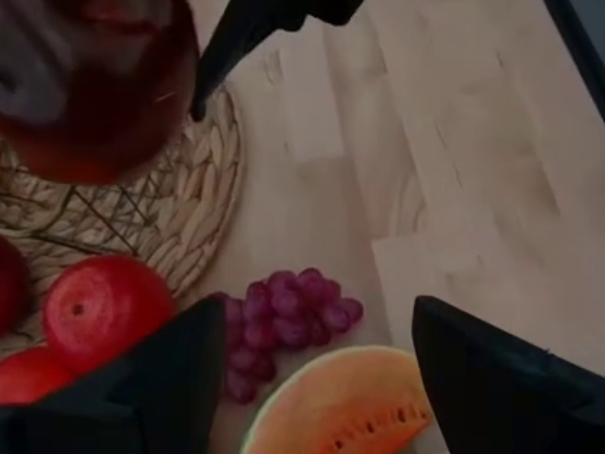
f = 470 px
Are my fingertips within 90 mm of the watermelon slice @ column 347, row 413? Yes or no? No
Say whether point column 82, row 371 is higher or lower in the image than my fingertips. Lower
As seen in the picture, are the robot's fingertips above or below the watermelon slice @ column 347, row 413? Above
